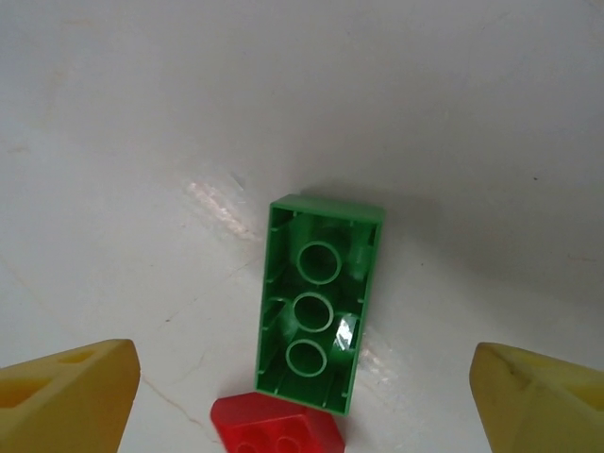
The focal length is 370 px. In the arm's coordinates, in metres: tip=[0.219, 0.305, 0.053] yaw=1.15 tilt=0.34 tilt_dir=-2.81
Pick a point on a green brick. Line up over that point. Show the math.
Green brick: at (316, 307)
Spot straight below the gripper: (320, 325)
Gap right in the image: about -0.002 m
Gap up in the image: about 0.004 m
Image right, in the arm's axes = (cos(yaw), sin(yaw)) = (cos(1.15), sin(1.15)) = (0.408, 0.913)
Image up, in the arm's axes = (-sin(yaw), cos(yaw)) = (-0.913, 0.408)
Move = gap right * image right + gap up * image up = -0.002 * (0.408, 0.913) + 0.004 * (-0.913, 0.408) = (-0.004, 0.000) m
New position = tip + move = (0.219, 0.305) + (-0.004, 0.000) = (0.215, 0.305) m
Distance to move = sqrt((-0.004)^2 + 0.000^2) = 0.004 m
Already lined up (within 0.02 m)? 0.004 < 0.02, so yes
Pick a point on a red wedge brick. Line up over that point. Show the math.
Red wedge brick: at (276, 429)
Spot straight below the gripper: (320, 325)
Gap right in the image: about -0.014 m
Gap up in the image: about -0.044 m
Image right, in the arm's axes = (cos(yaw), sin(yaw)) = (cos(1.15), sin(1.15)) = (0.408, 0.913)
Image up, in the arm's axes = (-sin(yaw), cos(yaw)) = (-0.913, 0.408)
Move = gap right * image right + gap up * image up = -0.014 * (0.408, 0.913) + (-0.044) * (-0.913, 0.408) = (0.034, -0.031) m
New position = tip + move = (0.219, 0.305) + (0.034, -0.031) = (0.253, 0.274) m
Distance to move = sqrt(0.034^2 + (-0.031)^2) = 0.046 m
Already lined up (within 0.02 m)? 0.046 >= 0.02, so no
